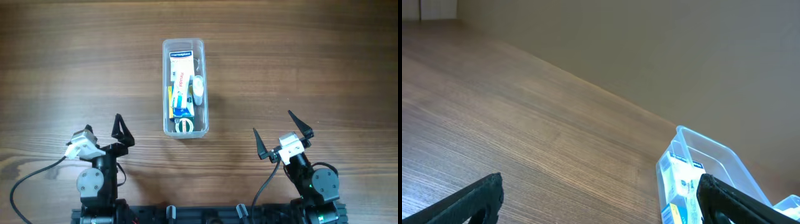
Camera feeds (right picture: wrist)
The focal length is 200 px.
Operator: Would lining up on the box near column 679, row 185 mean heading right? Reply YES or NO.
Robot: YES
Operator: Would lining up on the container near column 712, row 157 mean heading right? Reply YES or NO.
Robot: YES
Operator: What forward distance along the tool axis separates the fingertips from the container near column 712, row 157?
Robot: 24.6cm
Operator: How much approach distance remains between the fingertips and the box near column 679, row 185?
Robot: 15.2cm
